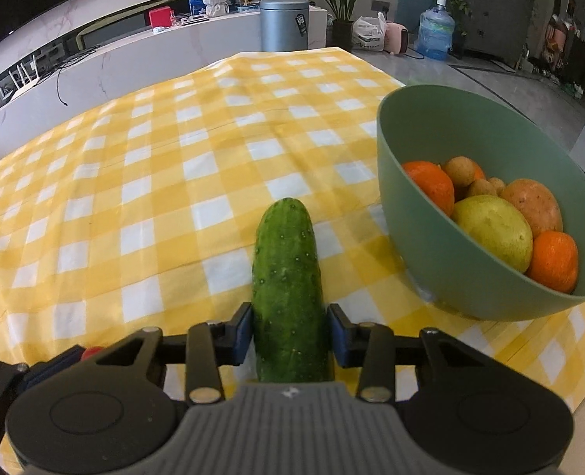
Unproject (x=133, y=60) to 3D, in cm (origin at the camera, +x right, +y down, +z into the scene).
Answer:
(-79.4, -89.6, 110.6)

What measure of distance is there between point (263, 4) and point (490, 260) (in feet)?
4.94

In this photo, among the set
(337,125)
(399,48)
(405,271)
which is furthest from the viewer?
(399,48)

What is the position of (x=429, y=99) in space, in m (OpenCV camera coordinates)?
(0.108, -0.109, 0.194)

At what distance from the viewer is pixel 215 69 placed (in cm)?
38.9

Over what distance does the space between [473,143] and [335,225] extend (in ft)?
0.51

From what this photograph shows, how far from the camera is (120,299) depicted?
16.9 centimetres

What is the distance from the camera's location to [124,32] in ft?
3.83

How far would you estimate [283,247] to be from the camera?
147 mm

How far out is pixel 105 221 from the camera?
0.689 feet

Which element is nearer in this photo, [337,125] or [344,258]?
[344,258]

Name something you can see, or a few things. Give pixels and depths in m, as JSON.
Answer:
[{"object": "cucumber", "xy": [288, 291], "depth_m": 0.125}]

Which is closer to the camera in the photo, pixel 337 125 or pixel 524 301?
pixel 524 301

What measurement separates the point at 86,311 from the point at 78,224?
0.09 m

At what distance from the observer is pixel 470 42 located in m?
1.72

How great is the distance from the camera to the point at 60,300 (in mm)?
162

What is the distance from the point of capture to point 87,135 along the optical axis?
298mm

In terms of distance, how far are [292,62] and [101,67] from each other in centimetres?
128.6
